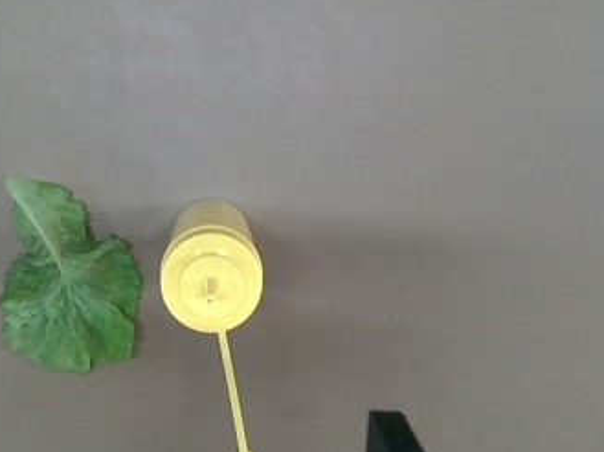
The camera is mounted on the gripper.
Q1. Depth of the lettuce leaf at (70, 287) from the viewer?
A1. 57.1 cm

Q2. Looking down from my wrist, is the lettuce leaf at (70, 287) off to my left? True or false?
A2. true

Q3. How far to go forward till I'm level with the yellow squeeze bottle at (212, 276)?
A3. 24.6 cm

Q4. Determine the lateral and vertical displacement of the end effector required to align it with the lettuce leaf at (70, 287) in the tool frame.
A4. 9.9 cm left and 8.1 cm down

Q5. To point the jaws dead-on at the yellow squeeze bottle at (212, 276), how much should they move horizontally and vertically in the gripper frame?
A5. 1.3 cm right and 3.0 cm down

